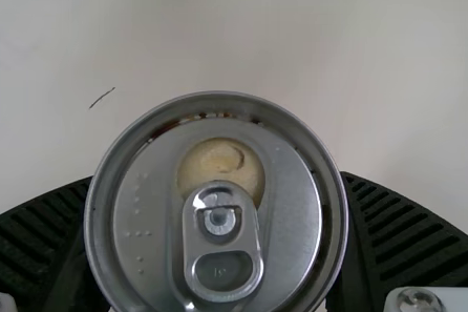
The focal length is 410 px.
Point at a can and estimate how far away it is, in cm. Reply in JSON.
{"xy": [216, 211], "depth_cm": 9.3}
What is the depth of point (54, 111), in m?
0.29
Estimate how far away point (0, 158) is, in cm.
27.6
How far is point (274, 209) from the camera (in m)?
0.10
